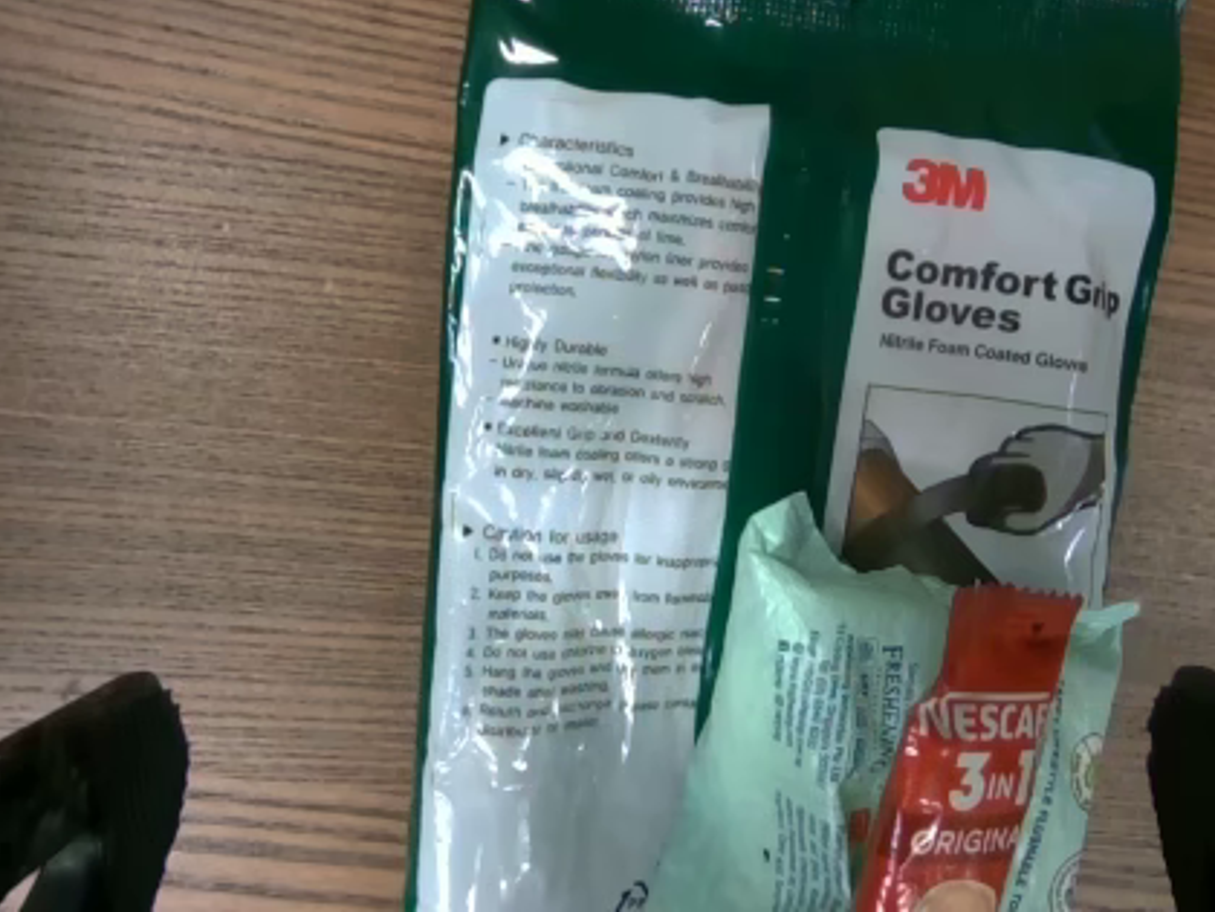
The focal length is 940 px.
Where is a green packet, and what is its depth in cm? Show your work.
Position in the image: (823, 99)
Opposite edges: (440, 379), (1123, 439)
Span in pixels = √((1123 − 440)² + (439 − 379)²) = 686 px
Actual span ≈ 12.9 cm
Distance = focal length × actual span ÷ span in pixels = 940 × 12.9 ÷ 686 = 17.7 cm
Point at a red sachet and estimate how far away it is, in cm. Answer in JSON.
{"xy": [956, 794], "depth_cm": 13.1}
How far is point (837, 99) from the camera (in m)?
0.171
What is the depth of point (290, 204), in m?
0.170
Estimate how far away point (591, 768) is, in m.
0.170
